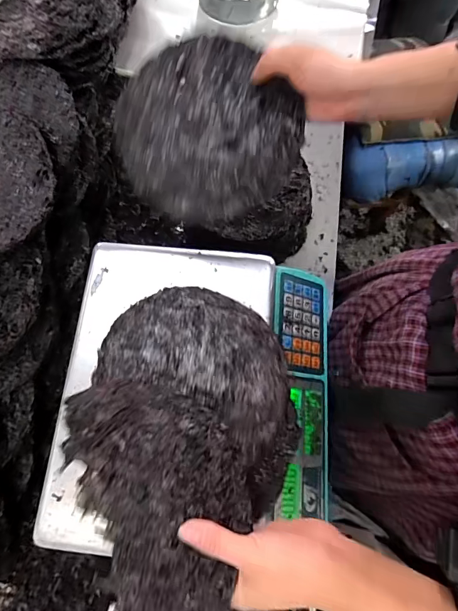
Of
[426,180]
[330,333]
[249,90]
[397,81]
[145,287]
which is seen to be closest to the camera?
[397,81]

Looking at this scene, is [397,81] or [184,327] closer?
[397,81]

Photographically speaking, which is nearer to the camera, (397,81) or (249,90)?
(397,81)

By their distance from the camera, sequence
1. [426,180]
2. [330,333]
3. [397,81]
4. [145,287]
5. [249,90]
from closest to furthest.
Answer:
[397,81] → [249,90] → [145,287] → [330,333] → [426,180]

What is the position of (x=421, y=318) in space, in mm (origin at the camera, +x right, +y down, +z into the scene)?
(176, 9, 369)

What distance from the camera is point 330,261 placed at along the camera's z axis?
0.661 metres

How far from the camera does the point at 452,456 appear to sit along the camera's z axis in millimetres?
343

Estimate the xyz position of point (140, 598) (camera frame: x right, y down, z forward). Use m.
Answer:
(-0.068, 0.212, 0.308)

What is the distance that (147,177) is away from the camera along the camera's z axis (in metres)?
0.395

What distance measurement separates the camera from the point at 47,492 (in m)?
0.410

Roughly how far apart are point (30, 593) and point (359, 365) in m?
0.515

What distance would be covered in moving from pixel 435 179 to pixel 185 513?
976 millimetres

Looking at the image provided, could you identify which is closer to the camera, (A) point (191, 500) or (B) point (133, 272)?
(A) point (191, 500)

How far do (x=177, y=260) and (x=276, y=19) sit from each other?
0.674 meters

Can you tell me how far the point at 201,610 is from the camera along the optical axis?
311mm

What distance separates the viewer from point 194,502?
0.342m

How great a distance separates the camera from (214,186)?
1.291 feet

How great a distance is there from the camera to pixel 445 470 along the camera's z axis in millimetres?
353

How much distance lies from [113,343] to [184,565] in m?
0.210

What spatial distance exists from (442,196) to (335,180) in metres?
1.048

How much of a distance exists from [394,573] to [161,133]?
1.391ft

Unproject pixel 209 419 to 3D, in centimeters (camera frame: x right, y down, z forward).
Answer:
(-2.0, 10.3, 37.2)

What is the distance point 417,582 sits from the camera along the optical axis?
305 mm
